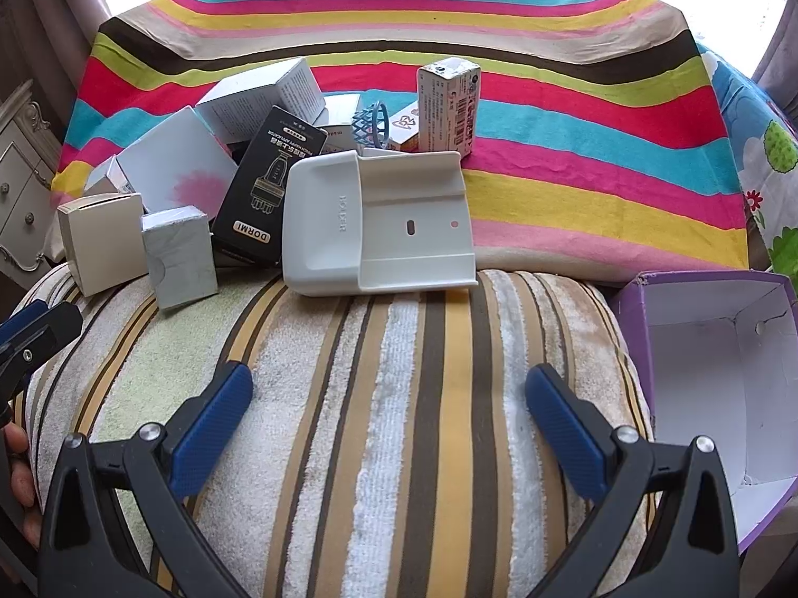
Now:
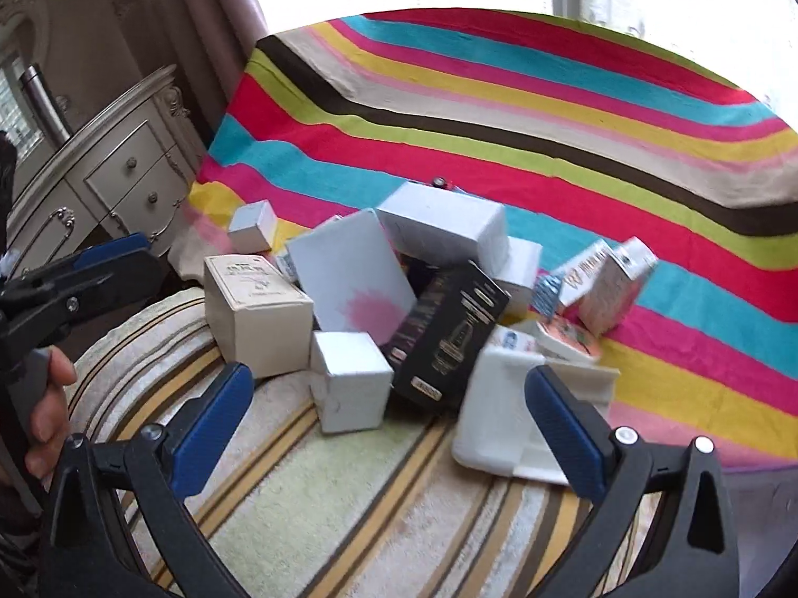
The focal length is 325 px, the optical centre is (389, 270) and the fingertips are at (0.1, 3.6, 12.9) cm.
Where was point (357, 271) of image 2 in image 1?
[180, 160]
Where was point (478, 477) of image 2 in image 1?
[329, 305]
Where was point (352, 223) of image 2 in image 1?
[173, 122]
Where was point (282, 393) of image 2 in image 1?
[129, 294]
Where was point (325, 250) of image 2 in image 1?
[150, 150]
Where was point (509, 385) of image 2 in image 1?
[323, 185]
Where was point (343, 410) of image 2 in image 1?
[168, 273]
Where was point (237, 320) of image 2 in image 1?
[71, 227]
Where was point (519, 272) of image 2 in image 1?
[338, 119]
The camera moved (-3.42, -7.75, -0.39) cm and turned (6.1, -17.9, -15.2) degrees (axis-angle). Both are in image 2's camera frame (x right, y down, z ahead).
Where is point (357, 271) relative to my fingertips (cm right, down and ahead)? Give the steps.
In image 1: (180, 160)
Lens distortion: too large to triangulate
Depth ≈ 21.2 cm
Right of the camera = (x - centre x) × depth / focal length = (357 - 389) × 21.2 / 325 = -2.1 cm
Down from the camera = (y - centre y) × depth / focal length = (271 - 270) × 21.2 / 325 = 0.1 cm
Offset = (right, down, depth) - fingertips = (-2.1, 0.1, 21.2) - (0.1, 3.6, 12.9) = (-2.2, -3.5, 8.3) cm
Would the fingertips close on that exact spot? no
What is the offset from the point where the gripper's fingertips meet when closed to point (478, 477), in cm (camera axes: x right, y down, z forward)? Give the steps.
In image 1: (329, 305)
Lens distortion: too large to triangulate
Depth ≈ 13.3 cm
Right of the camera ≈ 4.4 cm
Down from the camera ≈ 10.3 cm
Offset = (right, down, depth) - fingertips = (4.4, 10.3, 13.3) - (0.1, 3.6, 12.9) = (4.3, 6.7, 0.4) cm
Would the fingertips close on that exact spot? no
